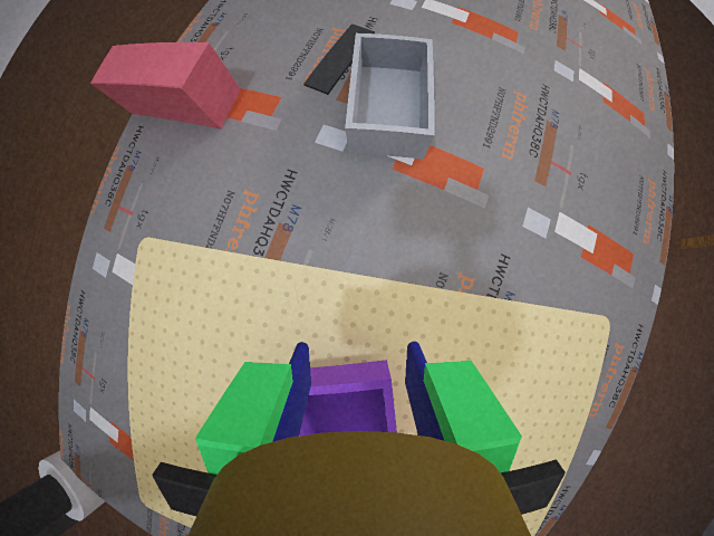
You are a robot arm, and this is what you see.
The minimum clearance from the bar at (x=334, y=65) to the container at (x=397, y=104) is 0.6 centimeters.
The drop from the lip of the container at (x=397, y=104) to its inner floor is 3.5 centimeters.
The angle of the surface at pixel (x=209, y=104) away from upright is 0°.
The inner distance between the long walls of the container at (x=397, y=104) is 4.4 centimeters.
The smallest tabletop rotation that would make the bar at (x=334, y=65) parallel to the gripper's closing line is 61°.
